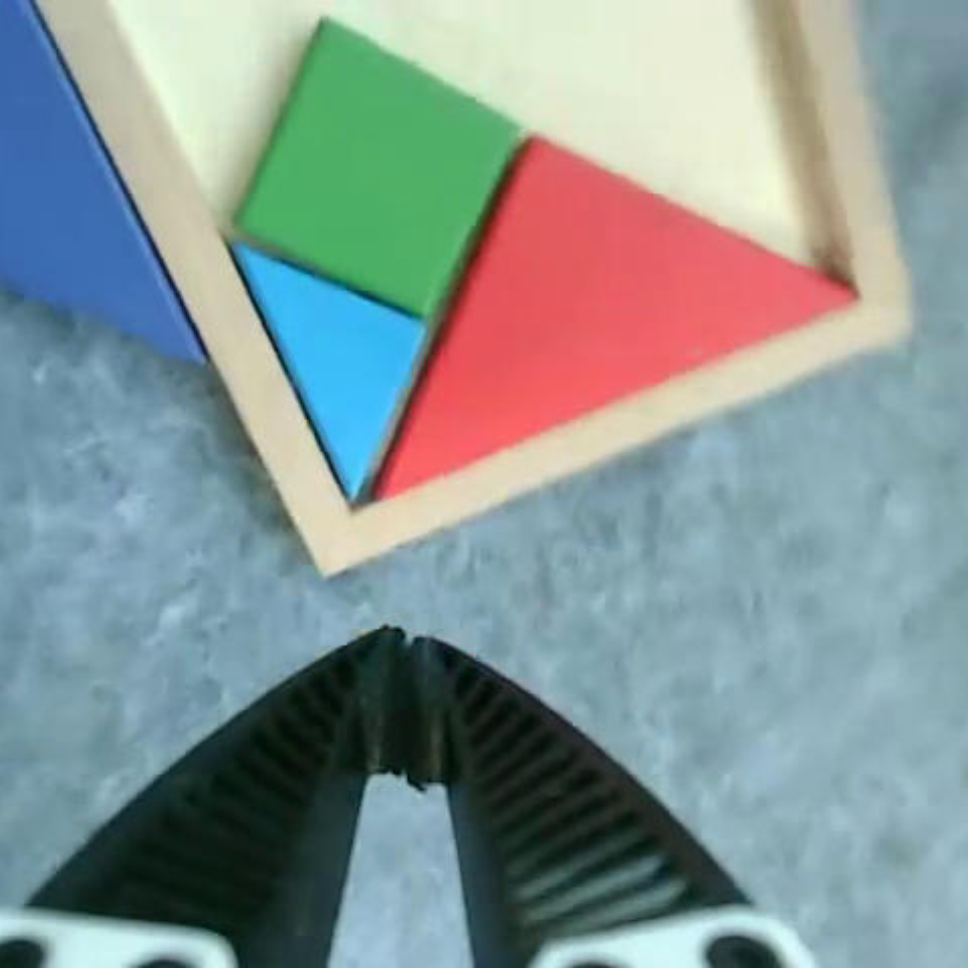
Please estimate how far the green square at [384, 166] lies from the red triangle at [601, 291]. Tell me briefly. Around 43 mm, point to point.
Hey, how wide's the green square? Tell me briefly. 36 mm, roughly.
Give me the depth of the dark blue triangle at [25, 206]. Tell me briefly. Estimated at 141 mm.
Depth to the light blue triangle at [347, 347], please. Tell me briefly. About 155 mm from the camera.
